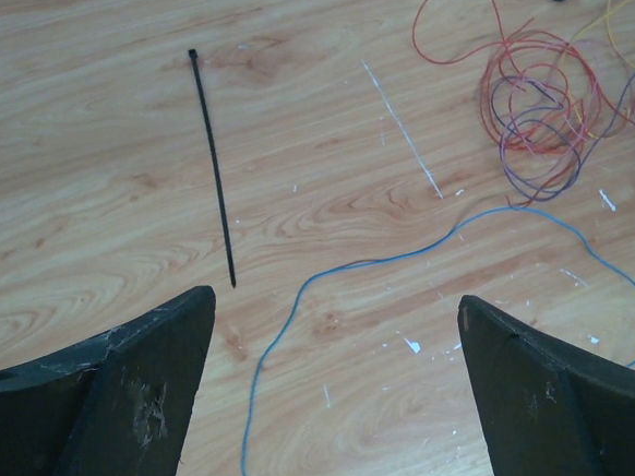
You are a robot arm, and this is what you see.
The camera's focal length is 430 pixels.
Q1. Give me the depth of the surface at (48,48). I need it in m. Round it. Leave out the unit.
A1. 0.45

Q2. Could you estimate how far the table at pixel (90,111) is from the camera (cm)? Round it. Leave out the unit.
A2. 43

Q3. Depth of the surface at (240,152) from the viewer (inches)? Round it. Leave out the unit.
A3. 17

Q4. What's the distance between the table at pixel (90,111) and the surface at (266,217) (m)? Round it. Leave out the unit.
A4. 0.21

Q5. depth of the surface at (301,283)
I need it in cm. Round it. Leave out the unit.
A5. 41

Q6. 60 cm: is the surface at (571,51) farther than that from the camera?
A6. no

